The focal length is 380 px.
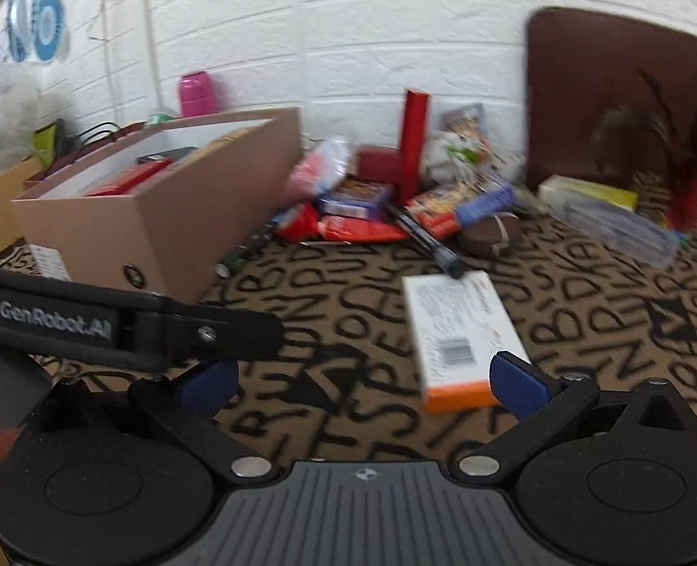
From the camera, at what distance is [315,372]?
0.835 ft

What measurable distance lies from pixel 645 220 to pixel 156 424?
1.370ft

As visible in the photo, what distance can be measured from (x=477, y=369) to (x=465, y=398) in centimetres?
1.8

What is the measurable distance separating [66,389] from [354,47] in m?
0.544

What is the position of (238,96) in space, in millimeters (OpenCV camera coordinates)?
(-189, -311, 584)

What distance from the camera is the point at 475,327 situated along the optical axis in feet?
0.804

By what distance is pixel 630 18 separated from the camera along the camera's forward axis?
297mm

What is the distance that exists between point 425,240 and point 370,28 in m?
0.338

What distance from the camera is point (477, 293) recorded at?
0.273m

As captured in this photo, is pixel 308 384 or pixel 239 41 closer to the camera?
pixel 308 384

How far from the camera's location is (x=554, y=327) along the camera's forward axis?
260 millimetres

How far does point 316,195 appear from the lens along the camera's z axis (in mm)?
394

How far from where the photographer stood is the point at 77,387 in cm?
7.9

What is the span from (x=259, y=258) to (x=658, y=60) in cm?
54.5

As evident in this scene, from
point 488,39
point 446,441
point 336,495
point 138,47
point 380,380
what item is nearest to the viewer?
point 336,495

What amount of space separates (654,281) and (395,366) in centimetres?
25.5

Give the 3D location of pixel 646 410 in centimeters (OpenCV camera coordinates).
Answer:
(6.9, 3.1, 6.7)

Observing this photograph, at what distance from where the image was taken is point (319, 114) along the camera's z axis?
21.84 inches

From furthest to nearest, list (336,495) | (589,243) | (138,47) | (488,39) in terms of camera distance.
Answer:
(138,47), (488,39), (589,243), (336,495)

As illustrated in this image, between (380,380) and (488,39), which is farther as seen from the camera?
(488,39)

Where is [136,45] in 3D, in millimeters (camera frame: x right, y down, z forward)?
(-436, -467, 586)

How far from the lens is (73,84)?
70.8 centimetres

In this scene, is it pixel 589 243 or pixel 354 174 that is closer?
pixel 589 243
